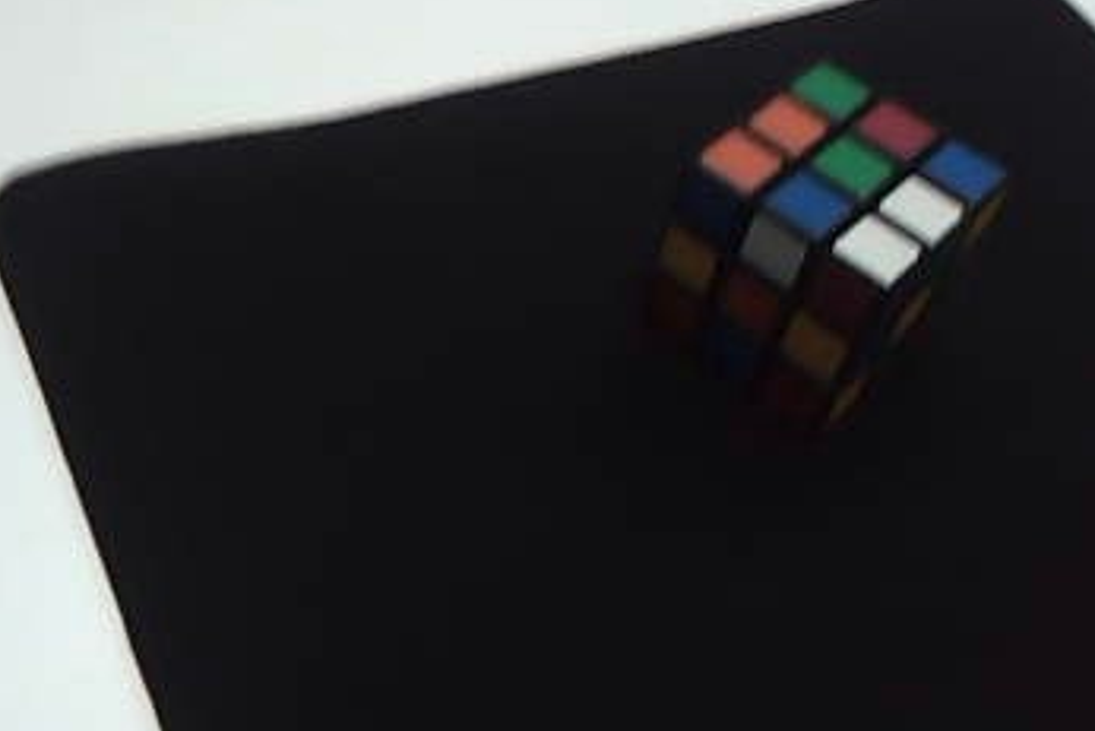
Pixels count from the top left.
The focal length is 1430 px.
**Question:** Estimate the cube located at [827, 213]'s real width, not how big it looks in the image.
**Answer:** It's about 6.8cm across.

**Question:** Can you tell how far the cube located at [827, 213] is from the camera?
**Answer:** 33.0cm.

